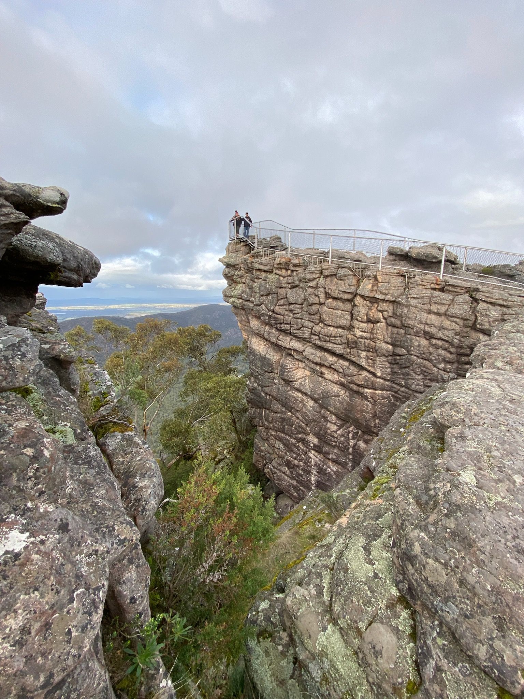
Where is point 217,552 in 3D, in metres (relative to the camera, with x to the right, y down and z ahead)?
(-0.79, 3.64, 5.24)

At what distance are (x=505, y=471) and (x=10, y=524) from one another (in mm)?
5700

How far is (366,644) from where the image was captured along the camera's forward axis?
3449mm

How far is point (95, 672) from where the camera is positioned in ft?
9.05

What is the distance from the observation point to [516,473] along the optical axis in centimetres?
385

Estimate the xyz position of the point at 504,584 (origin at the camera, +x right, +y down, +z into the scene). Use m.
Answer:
(2.51, 2.43, 3.02)

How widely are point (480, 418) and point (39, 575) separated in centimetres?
622

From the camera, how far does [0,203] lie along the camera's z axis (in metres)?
4.50

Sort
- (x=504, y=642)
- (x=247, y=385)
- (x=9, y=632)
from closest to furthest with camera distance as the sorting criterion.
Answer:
(x=9, y=632)
(x=504, y=642)
(x=247, y=385)

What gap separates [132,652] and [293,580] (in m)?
2.32

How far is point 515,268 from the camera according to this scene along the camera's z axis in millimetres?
14594

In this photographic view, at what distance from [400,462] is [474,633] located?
111 inches

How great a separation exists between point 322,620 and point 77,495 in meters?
3.58

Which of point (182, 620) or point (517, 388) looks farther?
point (517, 388)

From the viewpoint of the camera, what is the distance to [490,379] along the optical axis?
21.2 ft

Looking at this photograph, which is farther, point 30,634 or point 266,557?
point 266,557

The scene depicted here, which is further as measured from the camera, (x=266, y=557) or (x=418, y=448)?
(x=266, y=557)

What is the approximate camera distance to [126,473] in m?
5.09

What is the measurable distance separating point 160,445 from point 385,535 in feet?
75.4

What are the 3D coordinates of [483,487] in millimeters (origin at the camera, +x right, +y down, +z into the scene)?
(2841, 1777, 3742)

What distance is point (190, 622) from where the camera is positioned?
4762 millimetres

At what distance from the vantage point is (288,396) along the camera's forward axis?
19062 mm

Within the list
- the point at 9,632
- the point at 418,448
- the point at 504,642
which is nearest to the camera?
the point at 9,632
